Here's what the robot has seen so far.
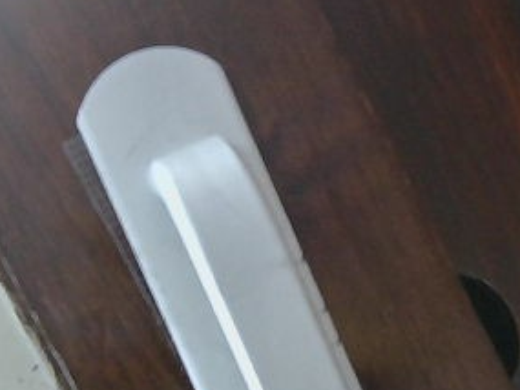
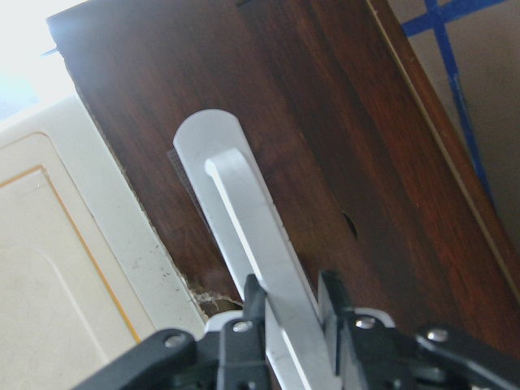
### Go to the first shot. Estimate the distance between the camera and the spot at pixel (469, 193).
0.225 m

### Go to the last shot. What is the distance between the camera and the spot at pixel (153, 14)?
0.157 m

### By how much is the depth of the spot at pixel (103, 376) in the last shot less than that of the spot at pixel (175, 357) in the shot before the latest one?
0.075 m

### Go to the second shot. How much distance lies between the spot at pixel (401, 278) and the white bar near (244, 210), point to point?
0.159 m

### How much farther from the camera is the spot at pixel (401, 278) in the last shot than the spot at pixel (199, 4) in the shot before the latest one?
0.082 m

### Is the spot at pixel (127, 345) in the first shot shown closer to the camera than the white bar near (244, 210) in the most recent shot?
No

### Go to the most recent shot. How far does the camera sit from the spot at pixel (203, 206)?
0.151 m

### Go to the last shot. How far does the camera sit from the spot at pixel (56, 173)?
0.225 m

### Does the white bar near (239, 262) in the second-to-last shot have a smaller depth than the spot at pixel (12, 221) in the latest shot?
Yes

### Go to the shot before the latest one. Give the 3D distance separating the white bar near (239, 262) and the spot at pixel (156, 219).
0.024 m

